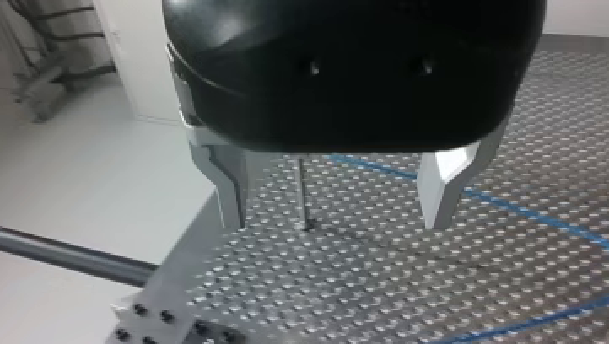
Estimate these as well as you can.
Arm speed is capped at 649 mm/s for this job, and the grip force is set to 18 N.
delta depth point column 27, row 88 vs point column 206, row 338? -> The depth offset of point column 27, row 88 relative to point column 206, row 338 is 156.2 centimetres.
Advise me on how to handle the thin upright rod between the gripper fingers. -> Close the fingers slowly and evenly around the rod, so that it isn't knocked or bent.
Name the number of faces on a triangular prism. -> Five faces
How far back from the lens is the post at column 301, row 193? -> From where the picture was taken, the post at column 301, row 193 is about 54.2 centimetres away.
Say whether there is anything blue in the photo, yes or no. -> Yes, there is.
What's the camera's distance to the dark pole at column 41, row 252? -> Looking through the camera, the dark pole at column 41, row 252 is about 62.3 centimetres away.
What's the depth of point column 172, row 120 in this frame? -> Point column 172, row 120 is at a depth of 202.3 centimetres.
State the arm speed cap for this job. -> 649 mm/s
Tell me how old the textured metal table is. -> The photo can't show how old the textured metal table is.
